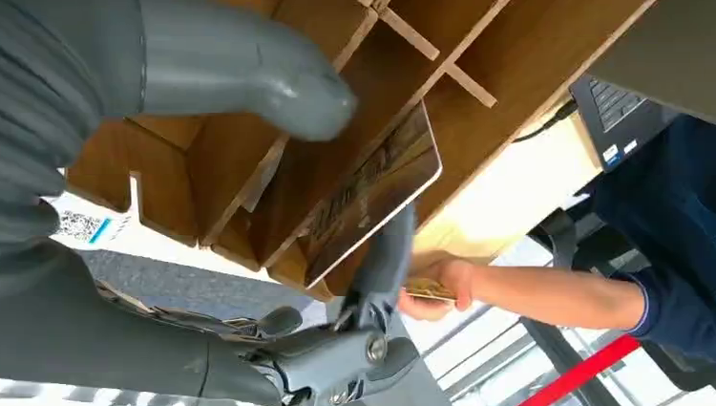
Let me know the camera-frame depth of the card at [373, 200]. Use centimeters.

11.2 cm

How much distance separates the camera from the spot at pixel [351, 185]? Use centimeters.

13.0 cm

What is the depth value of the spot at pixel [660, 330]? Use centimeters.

50.3 cm

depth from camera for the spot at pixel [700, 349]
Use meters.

0.500 m

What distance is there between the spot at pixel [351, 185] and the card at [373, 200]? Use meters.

0.020 m

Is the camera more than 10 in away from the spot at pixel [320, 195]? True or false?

false

